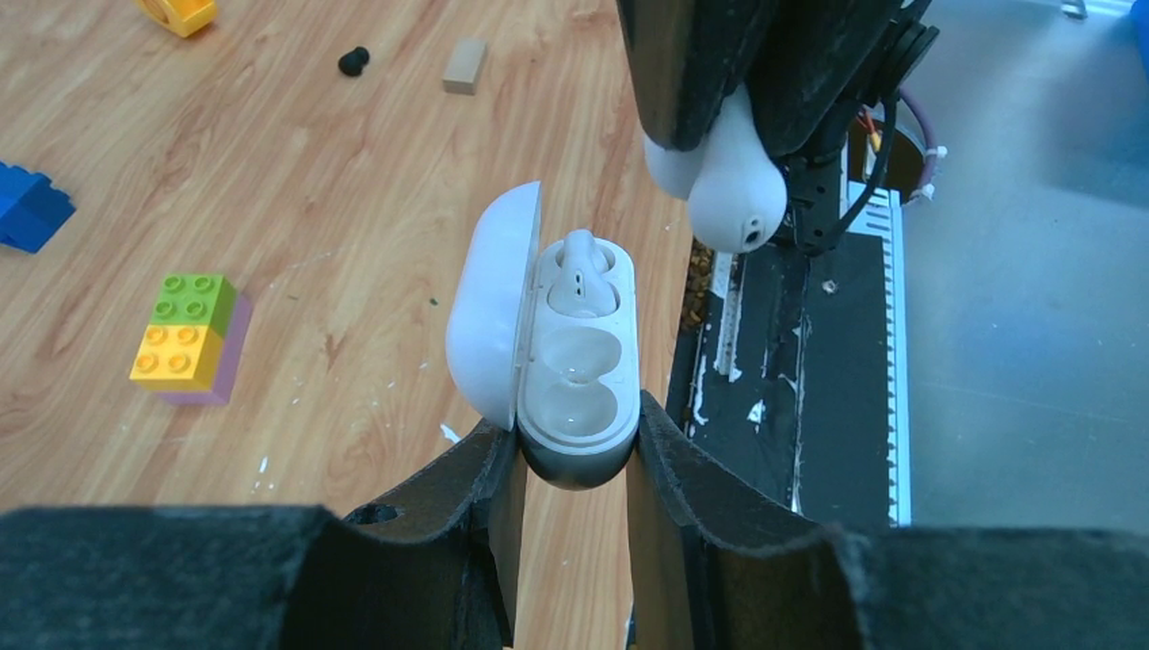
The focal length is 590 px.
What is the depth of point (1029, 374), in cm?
37.0
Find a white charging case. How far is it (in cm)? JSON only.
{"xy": [576, 366], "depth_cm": 12.1}
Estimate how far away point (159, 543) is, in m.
0.033
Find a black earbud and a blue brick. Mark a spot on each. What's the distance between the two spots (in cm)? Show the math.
Black earbud: pixel (354, 60), depth ~ 44.9 cm
Blue brick: pixel (27, 210), depth ~ 35.6 cm
Offset in the image plane ~ 21.3 cm
Depth offset = 44.9 - 35.6 = 9.3 cm
Straight-line distance = sqrt(offset in the image plane**2 + depth offset**2) = sqrt(21.3**2 + 9.3**2) = 23.2 cm
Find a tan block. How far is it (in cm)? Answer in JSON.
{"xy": [465, 65], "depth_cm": 45.2}
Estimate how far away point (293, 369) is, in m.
0.344
